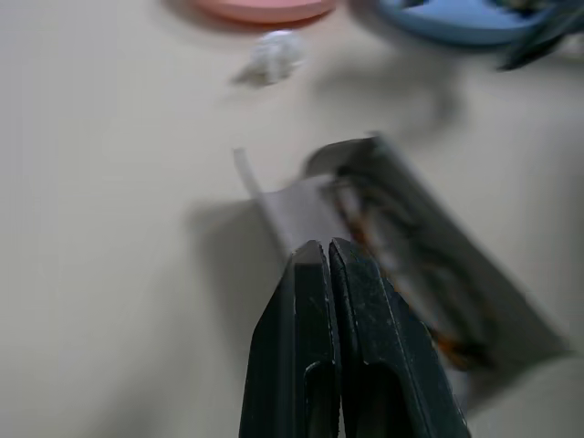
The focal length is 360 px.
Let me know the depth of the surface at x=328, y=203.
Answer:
About 21.8 cm.
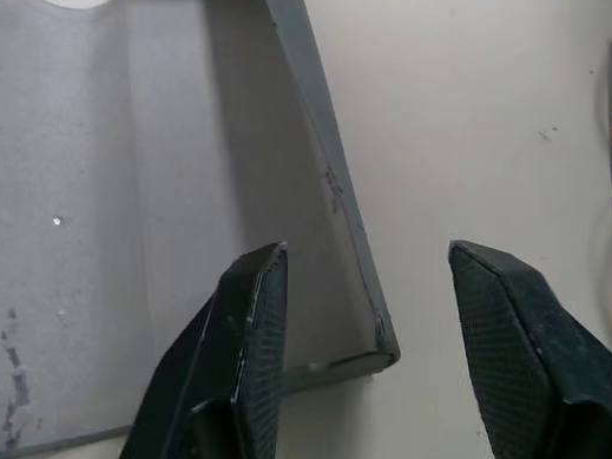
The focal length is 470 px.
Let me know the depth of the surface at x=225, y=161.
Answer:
About 14.5 cm.
